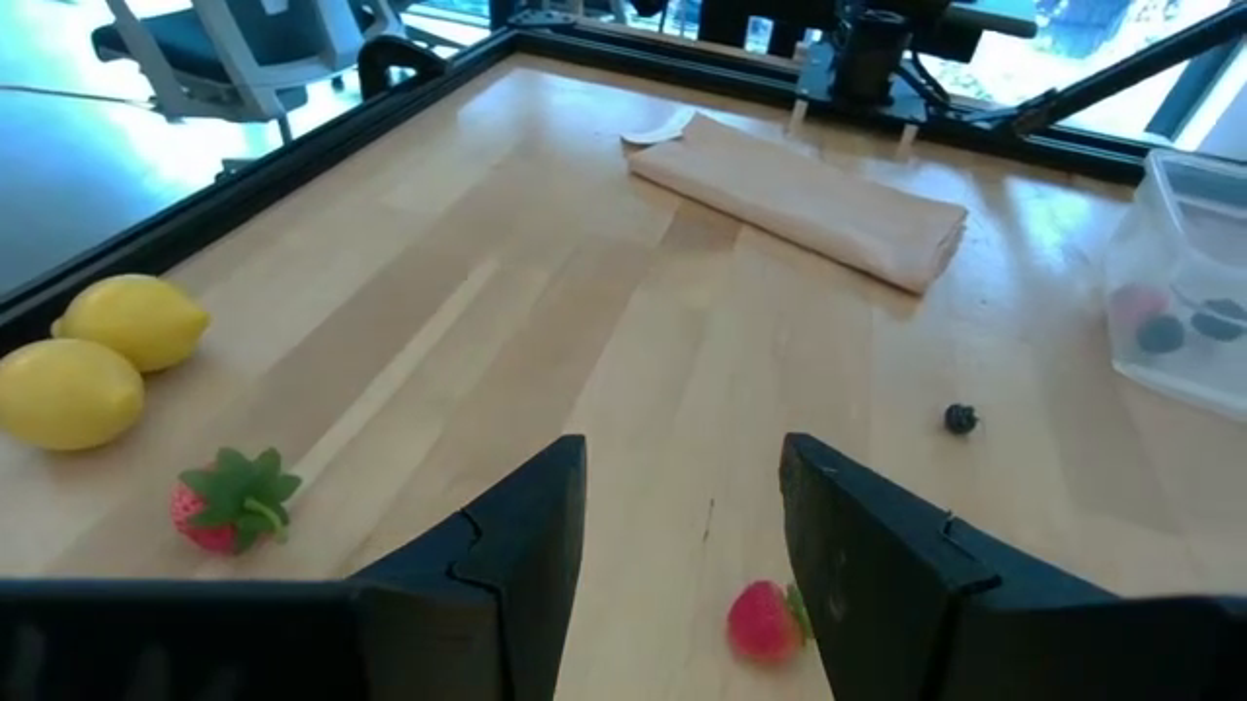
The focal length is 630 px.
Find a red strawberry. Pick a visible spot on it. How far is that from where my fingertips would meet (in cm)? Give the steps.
Where the fingertips would meet: at (687, 467), depth ≈ 11.0 cm
Red strawberry: at (768, 624), depth ≈ 22.7 cm
Ahead = object depth - fingertip depth = 22.7 - 11.0 = 11.7 cm
Right of the fingertips ≈ 4.0 cm
Down from the fingertips ≈ 7.8 cm
Distance = sqrt(ahead^2 + right^2 + down^2) = sqrt(11.7^2 + 4.0^2 + 7.8^2) = 14.6 cm
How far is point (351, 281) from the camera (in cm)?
35.9
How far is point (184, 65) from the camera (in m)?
1.329
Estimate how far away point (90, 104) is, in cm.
230.8
